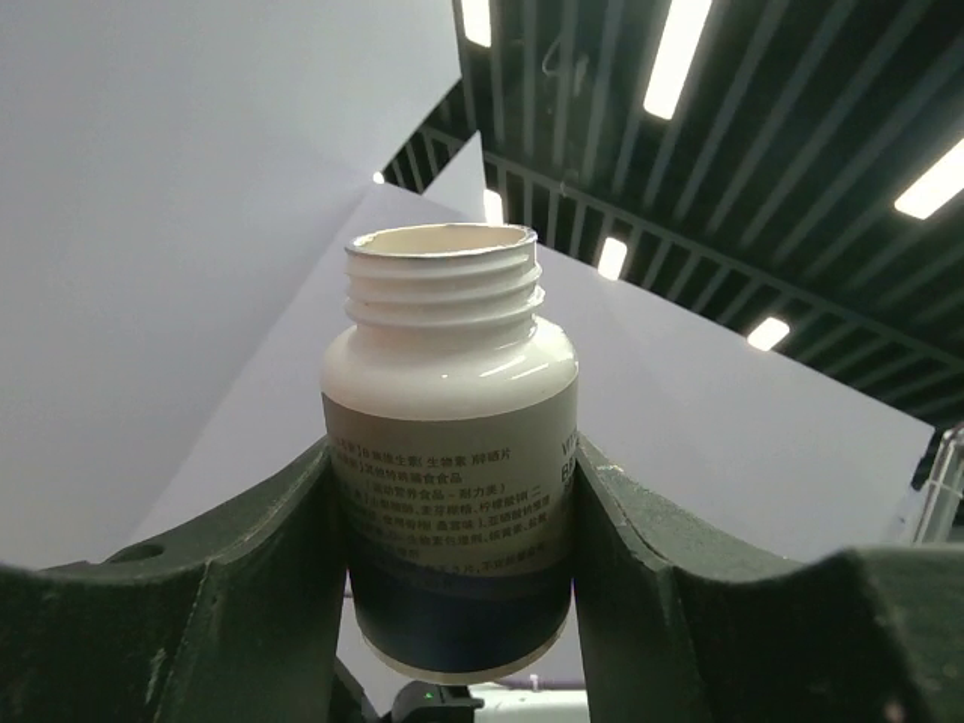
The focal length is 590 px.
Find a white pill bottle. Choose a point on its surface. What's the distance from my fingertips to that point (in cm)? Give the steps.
Where the fingertips would meet: at (460, 443), depth ≈ 14.9 cm
White pill bottle: at (449, 383), depth ≈ 9.3 cm
Forward = object depth − fingertip depth = 9.3 − 14.9 = -5.6 cm
Right of the fingertips ≈ 0.1 cm
Down from the fingertips ≈ -1.6 cm
Total distance = √(forward² + right² + down²) = √((-5.6)² + 0.1² + (-1.6)²) = 5.8 cm
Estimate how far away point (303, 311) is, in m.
1.00
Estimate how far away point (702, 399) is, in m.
1.07
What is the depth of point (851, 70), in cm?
257.9
